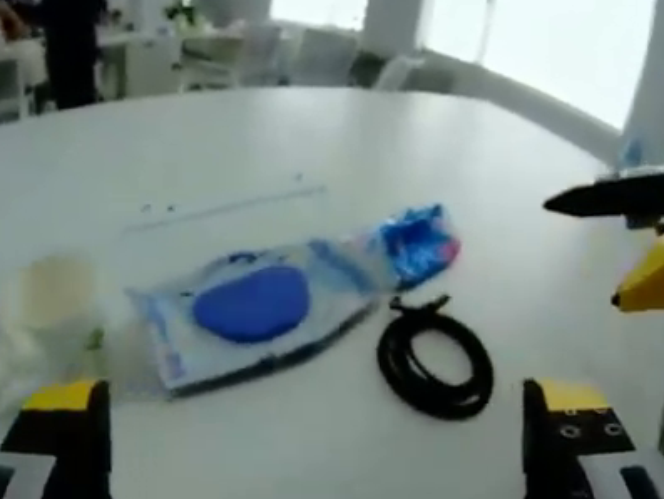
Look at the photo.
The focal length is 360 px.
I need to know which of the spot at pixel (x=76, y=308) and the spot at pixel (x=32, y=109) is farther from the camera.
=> spot at pixel (x=32, y=109)
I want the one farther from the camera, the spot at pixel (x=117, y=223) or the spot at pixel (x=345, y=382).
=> spot at pixel (x=117, y=223)
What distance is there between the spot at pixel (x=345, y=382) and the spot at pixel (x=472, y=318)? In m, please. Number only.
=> 0.160
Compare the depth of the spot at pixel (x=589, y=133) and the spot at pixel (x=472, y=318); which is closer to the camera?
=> spot at pixel (x=472, y=318)
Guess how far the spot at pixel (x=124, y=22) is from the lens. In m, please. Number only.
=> 3.880
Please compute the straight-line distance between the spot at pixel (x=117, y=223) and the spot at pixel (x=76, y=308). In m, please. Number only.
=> 0.221
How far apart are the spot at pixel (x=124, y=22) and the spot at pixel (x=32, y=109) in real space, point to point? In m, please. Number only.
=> 3.649
